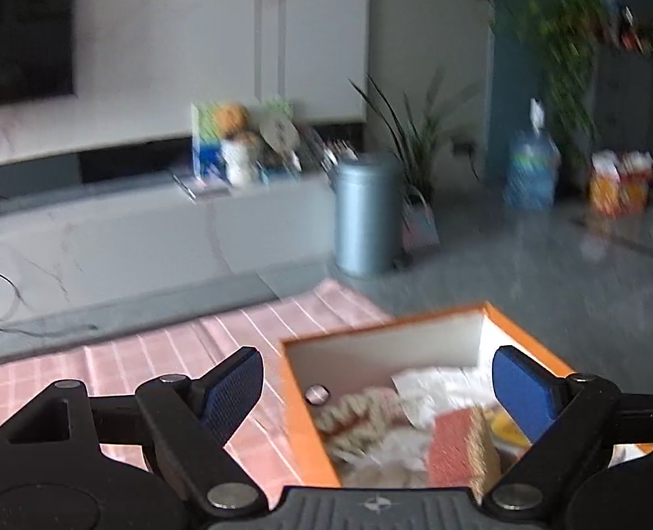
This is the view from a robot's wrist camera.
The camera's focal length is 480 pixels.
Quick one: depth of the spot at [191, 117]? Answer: 67.4 in
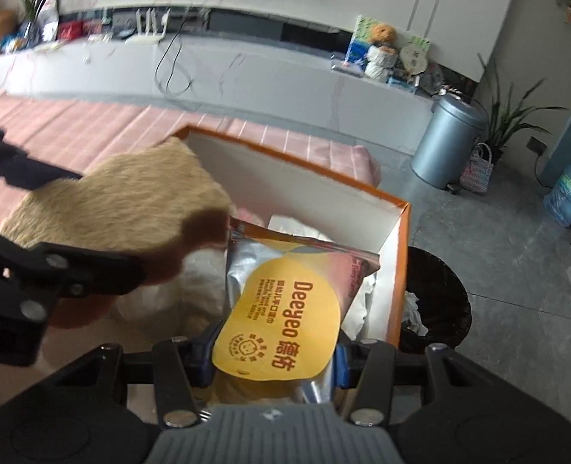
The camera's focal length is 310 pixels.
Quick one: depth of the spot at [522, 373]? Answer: 29.6 in
